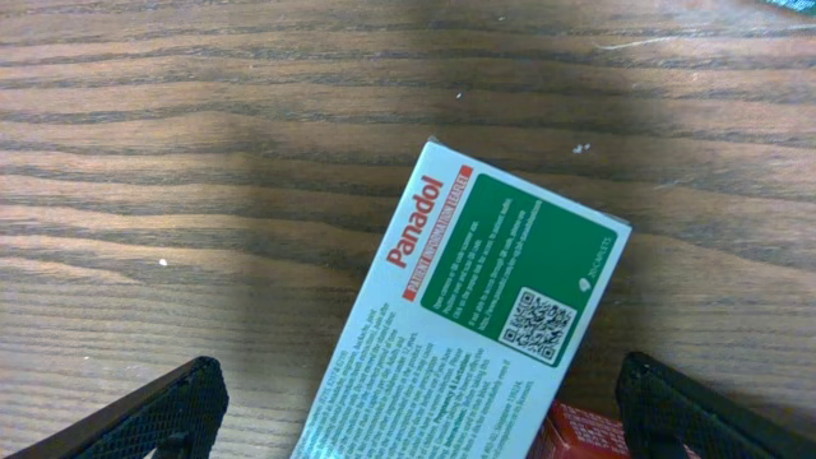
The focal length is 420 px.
Q: Give the along-axis distance from the fingertip plane to the box seen at (497, 256). I need it in inches. Just the number.
A: 0.5
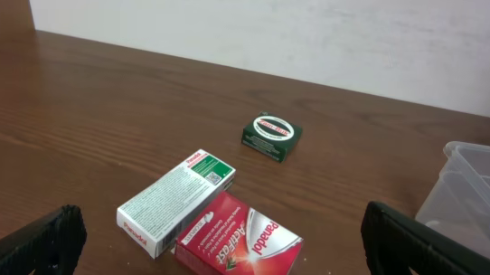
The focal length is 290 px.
Q: Give the along-axis distance from the fingertip plane to the dark green box seen at (271, 136). I need it in inches. Just the number.
A: 10.3
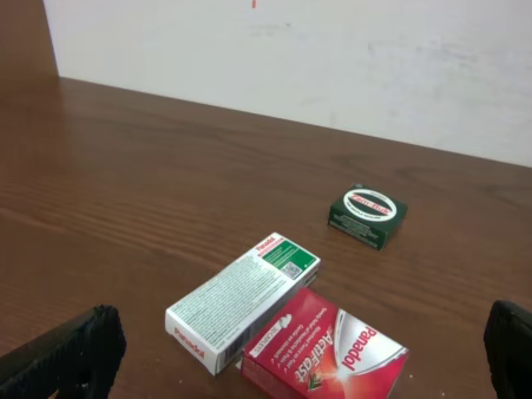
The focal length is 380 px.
Q: Give the along-axis distance from the fingertip plane to the dark green box seen at (367, 214). I need it in inches. Just the number.
A: 10.4
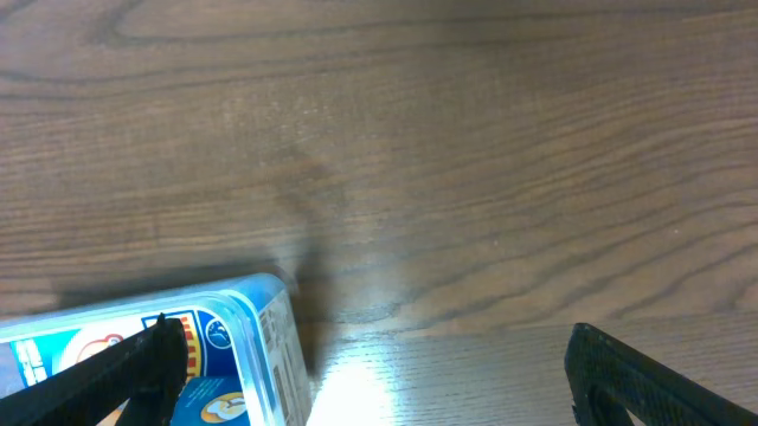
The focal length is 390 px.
Q: Give the along-axis distance from the fingertip plane to the container seen at (232, 312). I need it in inches. Just the number.
A: 3.0
